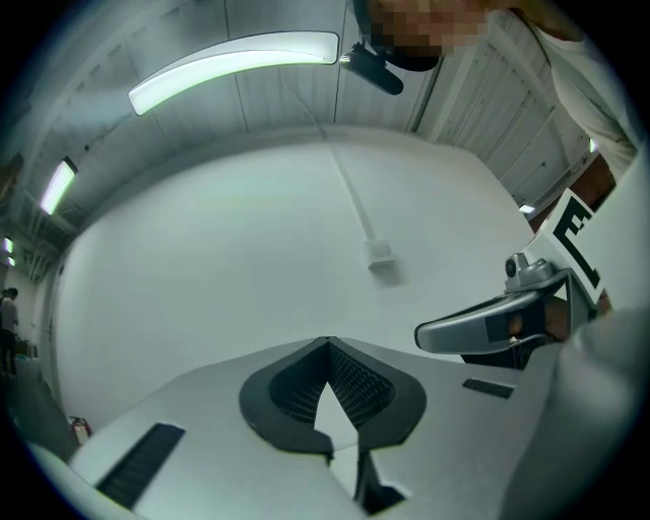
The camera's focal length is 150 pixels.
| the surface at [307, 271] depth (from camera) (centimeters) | 47.8 |
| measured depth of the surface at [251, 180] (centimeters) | 65.6 |
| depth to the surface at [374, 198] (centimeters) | 63.0 |
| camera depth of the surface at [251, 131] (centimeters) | 92.0 |
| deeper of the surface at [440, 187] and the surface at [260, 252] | surface at [440, 187] |
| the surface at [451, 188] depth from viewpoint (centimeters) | 74.0 |
